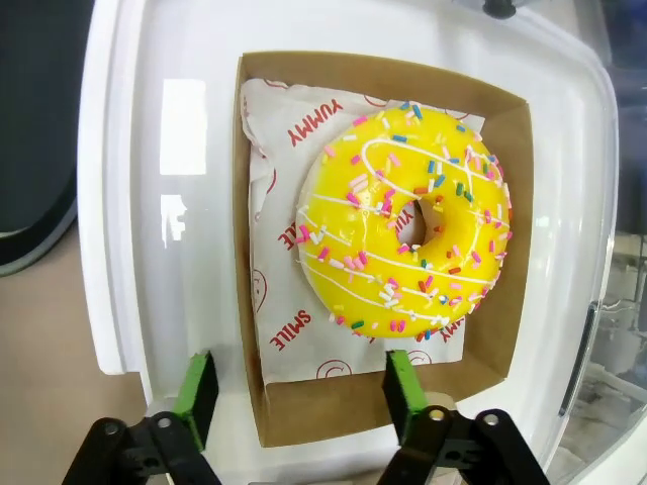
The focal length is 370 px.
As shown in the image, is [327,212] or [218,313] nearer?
[327,212]

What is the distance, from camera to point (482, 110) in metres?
0.152

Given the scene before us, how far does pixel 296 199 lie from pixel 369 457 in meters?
0.149

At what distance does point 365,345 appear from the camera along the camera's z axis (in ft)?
0.542

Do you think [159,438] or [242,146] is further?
[242,146]

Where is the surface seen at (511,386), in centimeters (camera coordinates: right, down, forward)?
(12.8, 9.3, 21.5)

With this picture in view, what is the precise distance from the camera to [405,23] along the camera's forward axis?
0.146m

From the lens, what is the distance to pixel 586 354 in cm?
21.8

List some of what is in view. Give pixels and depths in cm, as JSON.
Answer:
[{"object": "small brown cardboard tray", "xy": [501, 333], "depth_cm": 16.2}]

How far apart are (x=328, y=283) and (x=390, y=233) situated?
2.8 centimetres

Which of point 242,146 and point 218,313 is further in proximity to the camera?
point 218,313

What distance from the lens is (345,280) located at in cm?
12.3

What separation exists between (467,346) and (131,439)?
0.531 feet

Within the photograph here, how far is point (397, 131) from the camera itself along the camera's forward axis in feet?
0.398

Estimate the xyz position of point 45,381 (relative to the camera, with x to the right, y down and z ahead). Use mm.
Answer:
(-131, 62, 128)

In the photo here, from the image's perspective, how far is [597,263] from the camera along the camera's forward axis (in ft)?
0.694

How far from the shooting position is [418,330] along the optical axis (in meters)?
0.137

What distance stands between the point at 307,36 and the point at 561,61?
6.62 inches
